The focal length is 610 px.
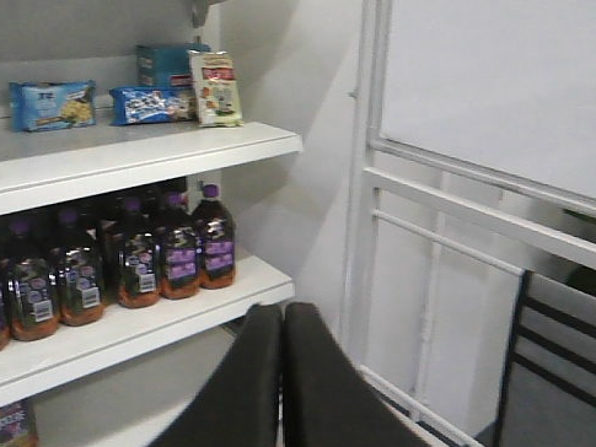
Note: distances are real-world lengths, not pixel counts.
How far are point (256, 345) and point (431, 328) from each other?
1.175 metres

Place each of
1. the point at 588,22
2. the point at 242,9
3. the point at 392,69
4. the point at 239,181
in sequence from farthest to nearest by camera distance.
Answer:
the point at 239,181
the point at 242,9
the point at 392,69
the point at 588,22

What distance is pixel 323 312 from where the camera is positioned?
1.500 meters

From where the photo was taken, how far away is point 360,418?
79 mm

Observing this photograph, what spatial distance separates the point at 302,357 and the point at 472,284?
108.6cm

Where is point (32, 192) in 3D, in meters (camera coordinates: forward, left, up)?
(0.849, 0.373, 0.044)

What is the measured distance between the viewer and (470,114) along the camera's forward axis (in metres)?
0.711

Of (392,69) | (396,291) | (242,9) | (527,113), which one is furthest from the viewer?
(242,9)

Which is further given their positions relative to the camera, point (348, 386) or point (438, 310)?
point (438, 310)

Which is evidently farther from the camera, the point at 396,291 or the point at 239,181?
the point at 239,181

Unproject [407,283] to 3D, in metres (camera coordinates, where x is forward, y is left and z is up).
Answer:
(1.240, -0.220, -0.120)

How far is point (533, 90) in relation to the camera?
2.124 ft

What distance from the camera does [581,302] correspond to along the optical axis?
2.256ft

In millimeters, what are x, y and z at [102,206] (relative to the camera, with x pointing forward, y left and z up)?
(1112, 359, 31)

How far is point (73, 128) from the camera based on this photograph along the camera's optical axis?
3.794 feet

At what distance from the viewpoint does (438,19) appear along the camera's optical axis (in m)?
0.721

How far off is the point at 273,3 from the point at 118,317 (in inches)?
31.22

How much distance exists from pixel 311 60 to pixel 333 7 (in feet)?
0.417

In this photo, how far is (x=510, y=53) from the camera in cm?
65.8

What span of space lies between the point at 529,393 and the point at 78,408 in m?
0.844

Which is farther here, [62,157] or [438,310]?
[438,310]

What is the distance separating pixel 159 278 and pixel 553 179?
2.246ft

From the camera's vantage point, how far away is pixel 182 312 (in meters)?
1.075
